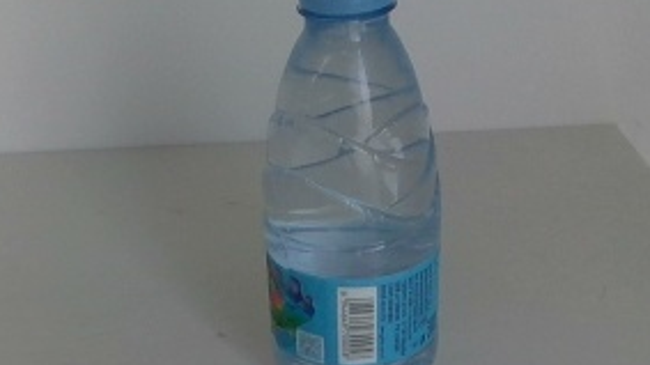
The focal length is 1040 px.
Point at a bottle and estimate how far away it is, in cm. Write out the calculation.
Location: (350, 180)
Opposite edges: (262, 183), (437, 175)
Apparent span = sqrt((437 - 262)^2 + (183 - 175)^2) = 175 px
Actual span: about 6.2 cm
Distance = focal length * actual span / apparent span = 1040 * 6.2 / 175 = 36.8 cm
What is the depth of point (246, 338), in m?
0.455
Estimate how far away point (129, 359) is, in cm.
44.5
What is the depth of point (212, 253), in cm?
52.7
